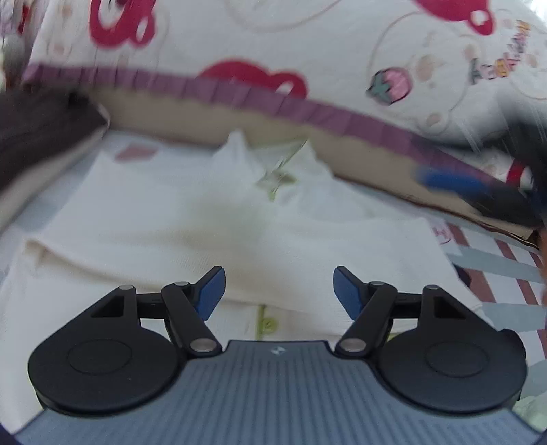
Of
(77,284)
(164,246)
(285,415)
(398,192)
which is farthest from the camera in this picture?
(398,192)

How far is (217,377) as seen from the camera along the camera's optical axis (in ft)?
0.166

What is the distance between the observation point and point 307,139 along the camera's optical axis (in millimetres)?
437

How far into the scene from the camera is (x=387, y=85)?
354mm

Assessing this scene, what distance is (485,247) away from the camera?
1.395 ft

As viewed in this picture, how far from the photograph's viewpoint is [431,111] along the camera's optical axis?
0.362m

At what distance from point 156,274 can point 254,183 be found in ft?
0.667

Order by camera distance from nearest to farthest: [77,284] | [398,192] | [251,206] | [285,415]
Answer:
[285,415] < [77,284] < [251,206] < [398,192]

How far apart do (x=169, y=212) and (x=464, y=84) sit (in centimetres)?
52.1

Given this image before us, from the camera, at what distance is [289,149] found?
45.0 cm

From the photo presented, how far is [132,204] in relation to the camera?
301mm

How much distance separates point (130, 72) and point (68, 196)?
0.881ft

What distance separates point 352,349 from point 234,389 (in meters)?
0.033

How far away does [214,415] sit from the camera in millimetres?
39

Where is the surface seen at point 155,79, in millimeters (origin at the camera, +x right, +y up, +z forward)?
(-227, 262, 388)

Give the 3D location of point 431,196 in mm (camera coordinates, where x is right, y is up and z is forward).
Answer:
(322, 48, 464)

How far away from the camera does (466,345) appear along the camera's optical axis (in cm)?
5.2

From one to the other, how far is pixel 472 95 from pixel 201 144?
0.526 meters

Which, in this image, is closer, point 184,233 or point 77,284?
point 77,284

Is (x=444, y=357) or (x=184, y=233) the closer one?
(x=444, y=357)

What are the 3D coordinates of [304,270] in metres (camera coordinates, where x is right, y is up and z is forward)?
(0.030, -0.056, 0.285)

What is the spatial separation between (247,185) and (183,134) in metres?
0.198

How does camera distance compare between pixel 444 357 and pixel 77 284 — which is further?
pixel 77 284
